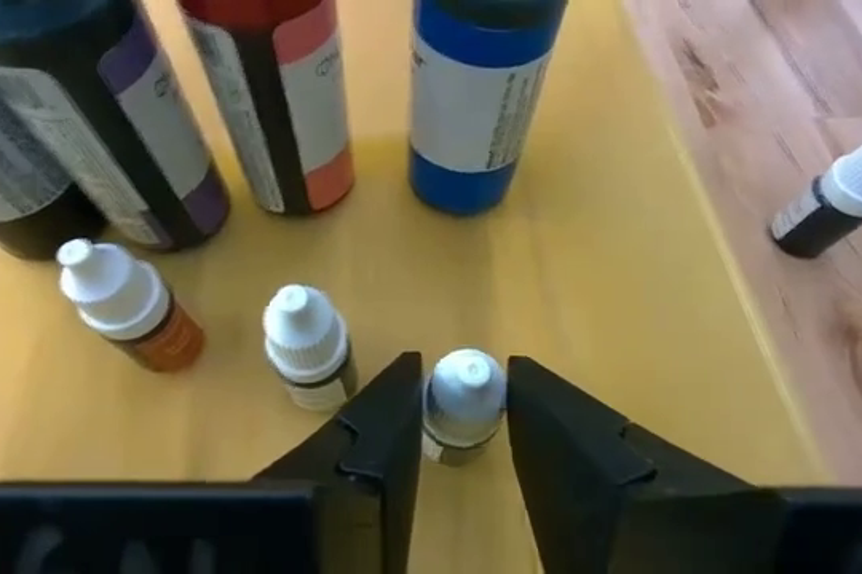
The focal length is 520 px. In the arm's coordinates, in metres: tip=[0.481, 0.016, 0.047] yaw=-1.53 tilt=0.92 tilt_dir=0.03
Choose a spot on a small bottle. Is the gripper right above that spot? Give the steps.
Small bottle: pixel (462, 404)
Where the gripper would land: (474, 382)
Error right in the image ≈ -0.003 m
Error up in the image ≈ -0.008 m
Image right, in the arm's axes = (cos(yaw), sin(yaw)) = (cos(-1.53), sin(-1.53)) = (0.041, -0.999)
Image up, in the arm's axes = (-sin(yaw), cos(yaw)) = (0.999, 0.041)
Move = error right × image right + error up × image up = -0.003 × (0.041, -0.999) + (-0.008) × (0.999, 0.041) = (-0.008, 0.003) m
New position = tip + move = (0.481, 0.016) + (-0.008, 0.003) = (0.473, 0.019) m
Length of the move = √((-0.008)² + 0.003²) = 0.009 m
Lined up (within 0.02 m)? 0.009 < 0.02, so yes
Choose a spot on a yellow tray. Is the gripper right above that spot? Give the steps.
Yellow tray: pixel (613, 319)
Where the gripper would land: (474, 382)
Error right in the image ≈ 0.046 m
Error up in the image ≈ 0.033 m
Image right, in the arm's axes = (cos(yaw), sin(yaw)) = (cos(-1.53), sin(-1.53)) = (0.041, -0.999)
Image up, in the arm's axes = (-sin(yaw), cos(yaw)) = (0.999, 0.041)
Move = error right × image right + error up × image up = 0.046 × (0.041, -0.999) + 0.033 × (0.999, 0.041) = (0.035, -0.045) m
New position = tip + move = (0.481, 0.016) + (0.035, -0.045) = (0.516, -0.029) m
Length of the move = √(0.035² + (-0.045)²) = 0.057 m
Lined up (within 0.02 m)? 0.057 ≥ 0.02, so no
